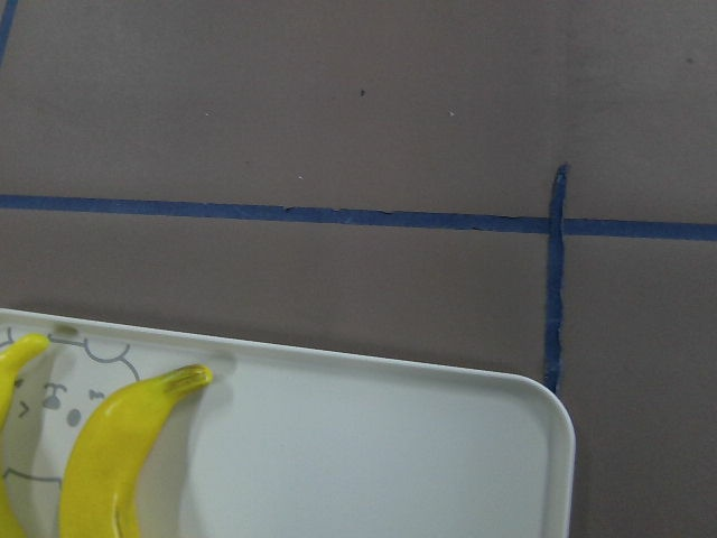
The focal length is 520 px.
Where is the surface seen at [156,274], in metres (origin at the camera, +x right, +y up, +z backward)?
(-0.131, -0.001, -0.336)

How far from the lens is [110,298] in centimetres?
33.6

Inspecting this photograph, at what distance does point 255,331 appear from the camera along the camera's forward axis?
1.049 ft

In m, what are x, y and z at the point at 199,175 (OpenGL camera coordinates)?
(-0.106, 0.064, -0.347)

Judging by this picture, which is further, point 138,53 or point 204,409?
point 138,53

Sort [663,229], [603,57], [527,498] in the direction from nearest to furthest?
1. [527,498]
2. [663,229]
3. [603,57]

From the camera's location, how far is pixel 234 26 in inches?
14.49

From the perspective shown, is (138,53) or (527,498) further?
(138,53)

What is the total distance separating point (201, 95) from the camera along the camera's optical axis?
0.359 metres

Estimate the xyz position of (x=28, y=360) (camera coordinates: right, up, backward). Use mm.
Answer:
(-201, -54, -316)

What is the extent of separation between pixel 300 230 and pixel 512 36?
0.616 feet

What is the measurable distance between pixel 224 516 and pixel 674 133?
0.349 m

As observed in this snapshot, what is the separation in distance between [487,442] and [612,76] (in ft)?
0.777

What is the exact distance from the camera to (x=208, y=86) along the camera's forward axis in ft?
1.181

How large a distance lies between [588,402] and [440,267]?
4.38 inches

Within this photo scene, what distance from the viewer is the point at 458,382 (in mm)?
295

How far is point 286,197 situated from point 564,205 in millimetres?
172

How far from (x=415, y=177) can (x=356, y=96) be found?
0.227 ft

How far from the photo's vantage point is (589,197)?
0.312m

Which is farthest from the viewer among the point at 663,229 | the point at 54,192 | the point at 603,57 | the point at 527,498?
the point at 54,192

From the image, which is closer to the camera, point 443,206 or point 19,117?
point 443,206

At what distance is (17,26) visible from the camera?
39.2 cm

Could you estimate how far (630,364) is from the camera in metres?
0.290
